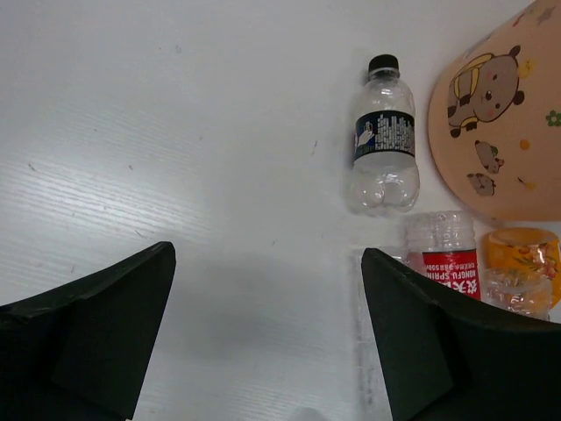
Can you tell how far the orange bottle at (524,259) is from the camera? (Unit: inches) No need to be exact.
Roughly 14 in.
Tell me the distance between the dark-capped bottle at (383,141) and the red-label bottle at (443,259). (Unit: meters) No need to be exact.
About 0.12 m.
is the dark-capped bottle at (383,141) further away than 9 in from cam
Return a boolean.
true
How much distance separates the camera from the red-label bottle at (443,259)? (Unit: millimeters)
308 mm from the camera.
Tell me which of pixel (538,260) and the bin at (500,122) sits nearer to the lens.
The bin at (500,122), by the look of it.
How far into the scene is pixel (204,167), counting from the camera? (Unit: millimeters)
That's 304 mm.
